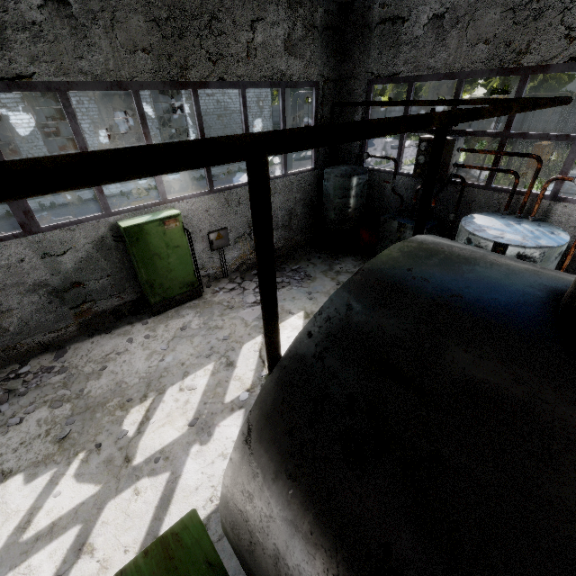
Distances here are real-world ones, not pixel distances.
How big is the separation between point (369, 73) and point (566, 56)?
4522mm

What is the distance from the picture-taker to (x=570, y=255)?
6.37m

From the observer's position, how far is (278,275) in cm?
903

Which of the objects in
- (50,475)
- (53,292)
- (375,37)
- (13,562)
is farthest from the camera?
(375,37)

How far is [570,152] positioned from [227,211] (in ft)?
26.2

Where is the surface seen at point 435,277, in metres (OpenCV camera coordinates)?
(0.94, -0.07, 1.83)

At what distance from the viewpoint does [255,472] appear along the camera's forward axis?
1732mm

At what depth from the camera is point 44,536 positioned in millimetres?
3793

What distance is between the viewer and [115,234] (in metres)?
6.70

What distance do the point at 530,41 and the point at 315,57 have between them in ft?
16.5

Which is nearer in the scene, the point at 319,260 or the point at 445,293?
the point at 445,293

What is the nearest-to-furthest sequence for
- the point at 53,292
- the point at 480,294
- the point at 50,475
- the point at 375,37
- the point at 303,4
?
the point at 480,294 → the point at 50,475 → the point at 53,292 → the point at 303,4 → the point at 375,37

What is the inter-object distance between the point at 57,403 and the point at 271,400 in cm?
589

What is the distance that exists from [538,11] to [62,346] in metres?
12.2

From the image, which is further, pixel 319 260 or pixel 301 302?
pixel 319 260

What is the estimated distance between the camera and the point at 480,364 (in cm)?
137

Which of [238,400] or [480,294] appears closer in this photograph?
[480,294]

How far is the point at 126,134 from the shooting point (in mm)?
37531

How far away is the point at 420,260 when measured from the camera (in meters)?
2.00

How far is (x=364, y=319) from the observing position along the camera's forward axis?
5.65 feet

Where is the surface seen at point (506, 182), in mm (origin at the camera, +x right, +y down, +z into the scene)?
(12776, -6191, 16859)

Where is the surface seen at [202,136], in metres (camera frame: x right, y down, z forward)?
(-2.10, -3.75, 7.12)

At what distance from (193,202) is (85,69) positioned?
3126 mm
